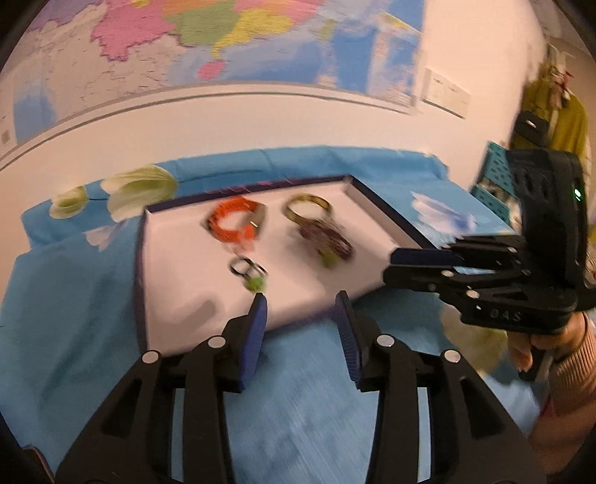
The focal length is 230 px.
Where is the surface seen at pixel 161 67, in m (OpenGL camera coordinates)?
(-0.183, 0.228, -0.196)

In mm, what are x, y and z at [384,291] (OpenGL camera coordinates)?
(85, -52, -215)

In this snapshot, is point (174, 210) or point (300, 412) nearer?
point (300, 412)

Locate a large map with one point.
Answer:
[260,33]

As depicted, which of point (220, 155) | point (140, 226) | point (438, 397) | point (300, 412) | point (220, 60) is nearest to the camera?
point (438, 397)

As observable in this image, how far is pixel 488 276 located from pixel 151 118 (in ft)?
1.309

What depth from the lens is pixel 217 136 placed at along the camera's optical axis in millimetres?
303

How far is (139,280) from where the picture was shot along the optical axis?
0.157 m

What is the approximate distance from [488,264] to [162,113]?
1.348ft

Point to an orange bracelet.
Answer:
(233, 223)

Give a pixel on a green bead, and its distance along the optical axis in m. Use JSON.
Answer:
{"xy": [254, 283], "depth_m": 0.198}

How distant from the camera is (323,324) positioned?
7.13 inches

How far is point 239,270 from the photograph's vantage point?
0.211 m

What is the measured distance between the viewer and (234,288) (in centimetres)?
19.6

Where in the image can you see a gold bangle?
(307, 208)

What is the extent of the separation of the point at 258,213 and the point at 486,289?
0.219 meters

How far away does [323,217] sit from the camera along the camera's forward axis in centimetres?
27.9

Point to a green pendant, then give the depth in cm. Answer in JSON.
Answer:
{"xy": [329, 257], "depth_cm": 22.9}

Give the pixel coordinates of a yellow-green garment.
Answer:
(566, 119)

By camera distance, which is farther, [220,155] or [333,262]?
[220,155]

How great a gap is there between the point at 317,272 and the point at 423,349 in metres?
0.128

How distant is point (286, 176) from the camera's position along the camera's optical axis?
0.364 m

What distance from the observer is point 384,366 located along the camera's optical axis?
0.067m
